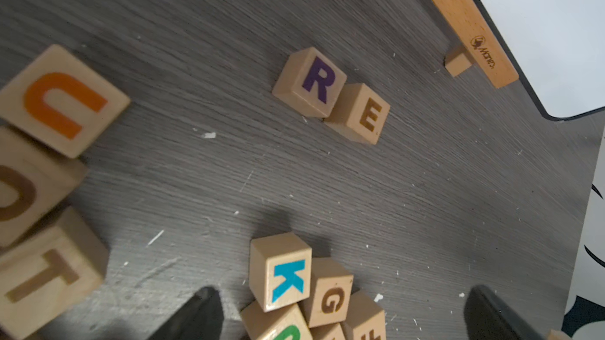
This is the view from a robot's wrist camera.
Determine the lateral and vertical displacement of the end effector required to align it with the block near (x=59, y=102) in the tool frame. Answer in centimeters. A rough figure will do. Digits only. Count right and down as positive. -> (-10, -5)
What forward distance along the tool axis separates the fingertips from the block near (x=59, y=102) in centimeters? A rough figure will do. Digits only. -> 4
